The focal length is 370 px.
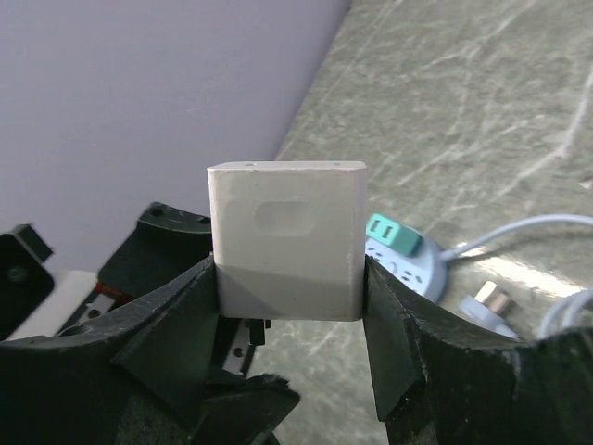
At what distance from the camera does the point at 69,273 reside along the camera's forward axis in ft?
0.67

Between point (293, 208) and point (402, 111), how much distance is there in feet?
1.42

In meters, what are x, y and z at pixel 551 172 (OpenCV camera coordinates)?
(0.230, -0.044, 0.334)

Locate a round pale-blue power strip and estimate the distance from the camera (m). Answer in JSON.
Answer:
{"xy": [417, 269], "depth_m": 0.370}

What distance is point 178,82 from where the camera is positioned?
24.70 inches

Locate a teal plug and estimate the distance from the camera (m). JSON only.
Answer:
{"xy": [394, 233], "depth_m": 0.352}

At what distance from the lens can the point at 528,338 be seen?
0.995 feet

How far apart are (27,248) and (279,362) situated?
0.39m

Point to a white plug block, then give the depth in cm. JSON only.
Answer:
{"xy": [288, 236], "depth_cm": 12.4}

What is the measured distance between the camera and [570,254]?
302 mm

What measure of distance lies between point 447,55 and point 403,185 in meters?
0.19

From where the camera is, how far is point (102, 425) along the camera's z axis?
69 mm

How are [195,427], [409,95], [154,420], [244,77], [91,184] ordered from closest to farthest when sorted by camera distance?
1. [154,420]
2. [195,427]
3. [409,95]
4. [91,184]
5. [244,77]

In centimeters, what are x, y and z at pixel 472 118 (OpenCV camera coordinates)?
(19.4, -11.7, 41.7)

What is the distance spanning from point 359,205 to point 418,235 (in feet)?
0.87

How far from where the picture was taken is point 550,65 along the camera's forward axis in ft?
1.21

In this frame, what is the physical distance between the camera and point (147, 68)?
0.59m

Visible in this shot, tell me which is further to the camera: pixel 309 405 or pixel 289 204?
pixel 309 405

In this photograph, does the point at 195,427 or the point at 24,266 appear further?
the point at 24,266

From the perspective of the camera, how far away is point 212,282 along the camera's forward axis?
13.6cm
